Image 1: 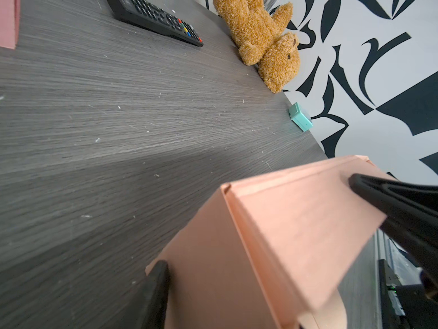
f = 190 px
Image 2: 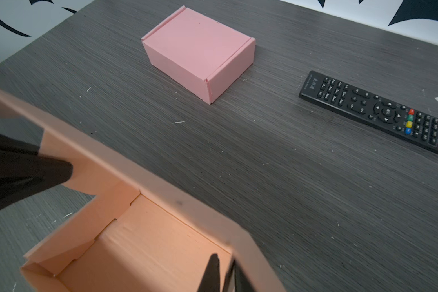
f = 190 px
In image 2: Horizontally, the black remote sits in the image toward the right.
